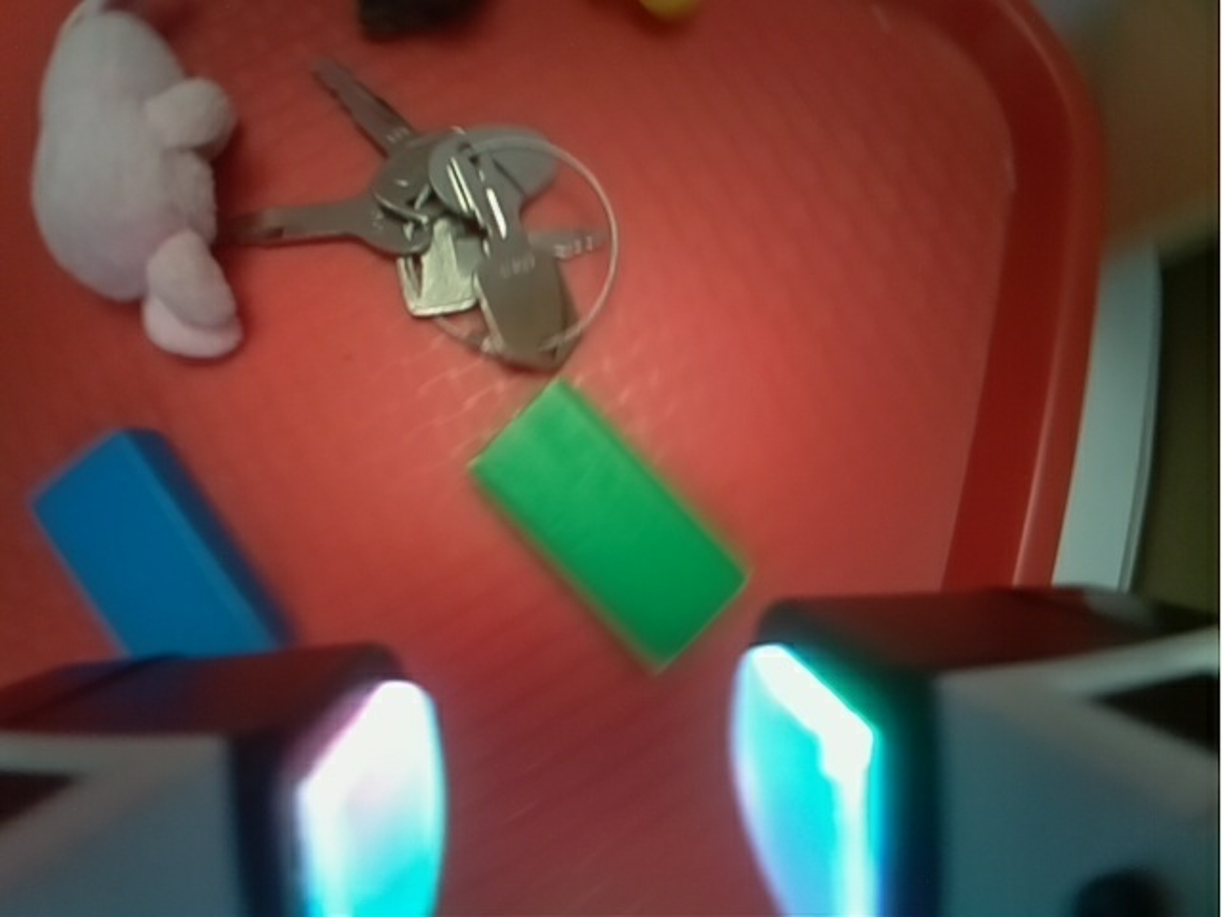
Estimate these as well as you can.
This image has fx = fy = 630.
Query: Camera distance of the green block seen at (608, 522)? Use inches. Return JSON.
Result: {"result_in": 5.5}
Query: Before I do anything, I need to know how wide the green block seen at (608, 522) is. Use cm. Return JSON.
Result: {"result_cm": 3.1}
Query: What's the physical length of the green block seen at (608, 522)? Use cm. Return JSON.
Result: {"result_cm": 6.3}
